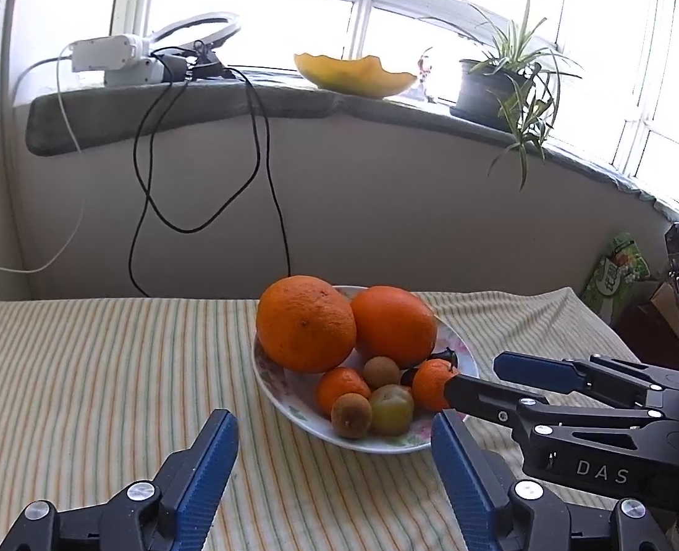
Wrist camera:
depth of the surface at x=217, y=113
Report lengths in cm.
The camera is 43.4 cm from the surface at x=217, y=113.
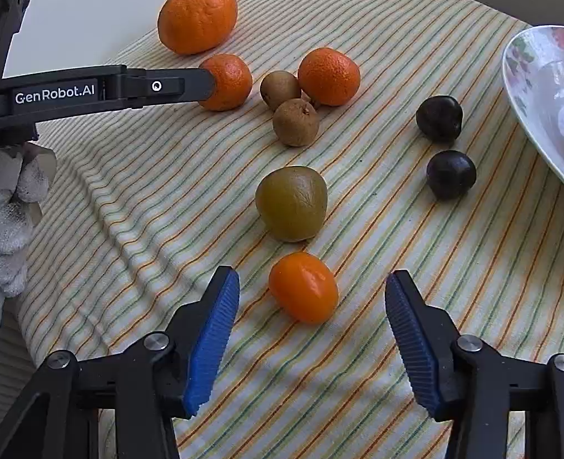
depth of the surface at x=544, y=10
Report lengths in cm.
The camera is 28.5 cm from the surface at x=544, y=10.
